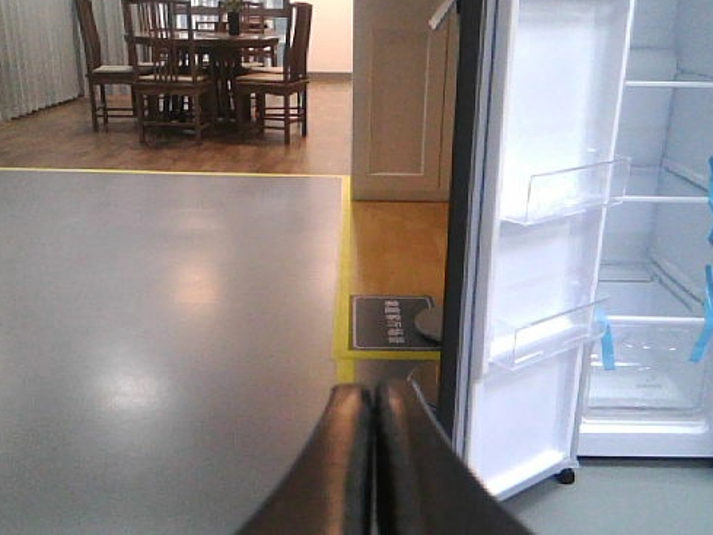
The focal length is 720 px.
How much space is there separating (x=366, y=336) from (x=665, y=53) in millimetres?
1196

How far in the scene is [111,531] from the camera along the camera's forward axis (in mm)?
1374

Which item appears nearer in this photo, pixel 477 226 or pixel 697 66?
pixel 477 226

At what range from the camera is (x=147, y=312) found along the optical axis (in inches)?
89.77

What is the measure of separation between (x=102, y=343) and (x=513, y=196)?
4.476 feet

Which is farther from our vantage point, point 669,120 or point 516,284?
point 669,120

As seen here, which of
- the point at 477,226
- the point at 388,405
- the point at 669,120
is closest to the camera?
the point at 388,405

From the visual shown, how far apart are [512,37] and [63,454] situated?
125.7 centimetres

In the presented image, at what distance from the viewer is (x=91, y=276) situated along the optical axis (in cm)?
256.7

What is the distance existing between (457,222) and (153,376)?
1050mm

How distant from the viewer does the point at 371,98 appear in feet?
12.73

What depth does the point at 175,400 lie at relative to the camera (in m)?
1.80

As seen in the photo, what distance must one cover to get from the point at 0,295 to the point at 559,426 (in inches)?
72.21

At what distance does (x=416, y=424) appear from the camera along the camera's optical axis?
0.327 feet

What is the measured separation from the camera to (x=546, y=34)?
1.17 m

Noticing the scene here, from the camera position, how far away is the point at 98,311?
2.29 meters

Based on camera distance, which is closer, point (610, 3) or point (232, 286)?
point (610, 3)

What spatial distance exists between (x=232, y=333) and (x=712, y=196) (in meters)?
1.34

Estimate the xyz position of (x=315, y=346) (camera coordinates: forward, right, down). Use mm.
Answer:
(2261, -127, 246)

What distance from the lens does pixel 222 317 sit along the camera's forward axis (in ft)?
7.45

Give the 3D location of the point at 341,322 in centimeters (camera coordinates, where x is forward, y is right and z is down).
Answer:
(244.1, -4.9, 18.8)

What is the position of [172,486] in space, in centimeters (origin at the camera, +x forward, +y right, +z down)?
(149.3, -37.2, 44.4)

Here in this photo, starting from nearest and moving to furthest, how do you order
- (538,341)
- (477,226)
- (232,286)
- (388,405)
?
(388,405) < (477,226) < (538,341) < (232,286)
